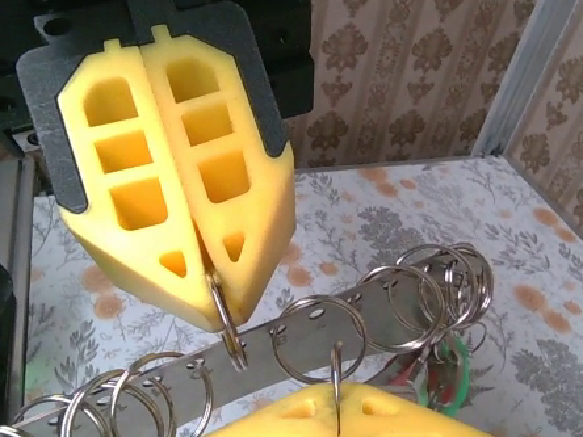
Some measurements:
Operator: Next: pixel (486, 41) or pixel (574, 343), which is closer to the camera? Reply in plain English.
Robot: Looking at pixel (486, 41) and pixel (574, 343), what sits nearer the lens is pixel (574, 343).
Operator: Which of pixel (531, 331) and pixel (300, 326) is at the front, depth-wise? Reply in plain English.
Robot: Depth-wise, of pixel (531, 331) and pixel (300, 326), the nearer is pixel (300, 326).
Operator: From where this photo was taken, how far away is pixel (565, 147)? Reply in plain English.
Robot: Pixel (565, 147) is at a depth of 77.5 cm.
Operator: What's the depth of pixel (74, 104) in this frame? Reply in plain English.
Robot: Pixel (74, 104) has a depth from the camera of 11.2 cm.
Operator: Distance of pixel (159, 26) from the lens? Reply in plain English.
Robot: Seen from the camera, pixel (159, 26) lies at a depth of 11.8 cm.
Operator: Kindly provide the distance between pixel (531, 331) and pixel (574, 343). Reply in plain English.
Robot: The straight-line distance between pixel (531, 331) and pixel (574, 343) is 5.2 cm.
